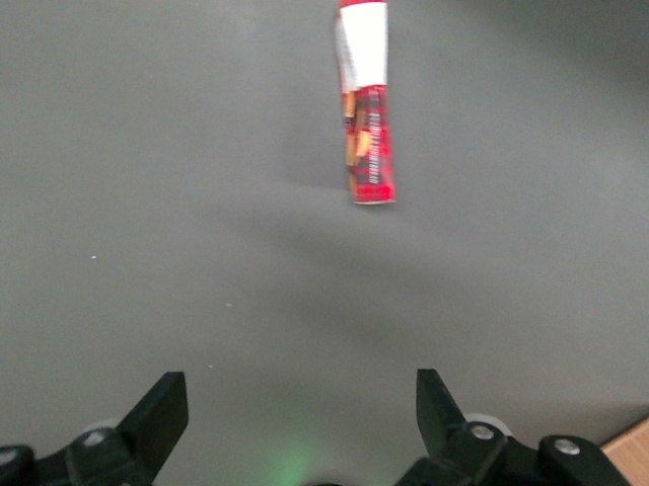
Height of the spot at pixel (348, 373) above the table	0.0 in
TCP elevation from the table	15.3 in
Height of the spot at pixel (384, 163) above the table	4.0 in
